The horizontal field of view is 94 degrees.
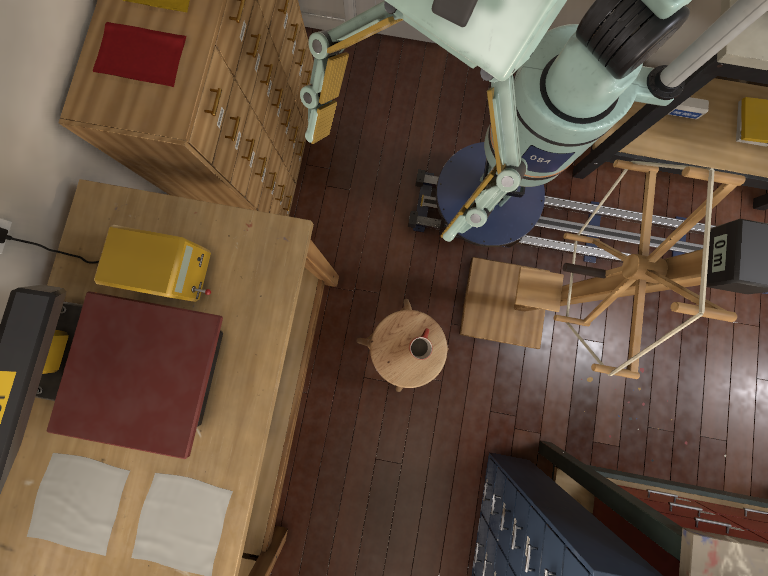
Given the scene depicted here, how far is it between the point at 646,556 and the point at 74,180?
7.073 feet

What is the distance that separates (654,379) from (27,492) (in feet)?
7.84

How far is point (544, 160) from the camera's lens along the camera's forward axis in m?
1.02

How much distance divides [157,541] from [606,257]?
2.07 meters

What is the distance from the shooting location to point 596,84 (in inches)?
30.88

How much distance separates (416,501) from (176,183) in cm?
169.9

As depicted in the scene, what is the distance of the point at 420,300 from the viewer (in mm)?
1820

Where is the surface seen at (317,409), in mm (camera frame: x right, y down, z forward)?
(-326, 595, 1751)

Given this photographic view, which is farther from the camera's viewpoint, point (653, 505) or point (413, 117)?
point (413, 117)

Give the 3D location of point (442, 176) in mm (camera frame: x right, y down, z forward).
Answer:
(267, -508, 1630)

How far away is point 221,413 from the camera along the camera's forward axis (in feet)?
2.95

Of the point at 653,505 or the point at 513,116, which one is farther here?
the point at 653,505

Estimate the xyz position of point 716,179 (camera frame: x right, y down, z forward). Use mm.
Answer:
(598, -195, 643)

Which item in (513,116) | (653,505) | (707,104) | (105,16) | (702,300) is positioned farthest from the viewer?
(707,104)

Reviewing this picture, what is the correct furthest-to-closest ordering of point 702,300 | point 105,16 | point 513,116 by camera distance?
point 105,16
point 702,300
point 513,116

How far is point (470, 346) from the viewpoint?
1791 millimetres

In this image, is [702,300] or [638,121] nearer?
[702,300]

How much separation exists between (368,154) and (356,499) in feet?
5.69

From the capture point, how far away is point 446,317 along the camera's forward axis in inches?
71.23

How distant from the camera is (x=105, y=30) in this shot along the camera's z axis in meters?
0.96

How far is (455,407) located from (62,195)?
1688 millimetres

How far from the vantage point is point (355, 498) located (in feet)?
5.58

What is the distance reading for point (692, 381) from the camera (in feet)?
5.82
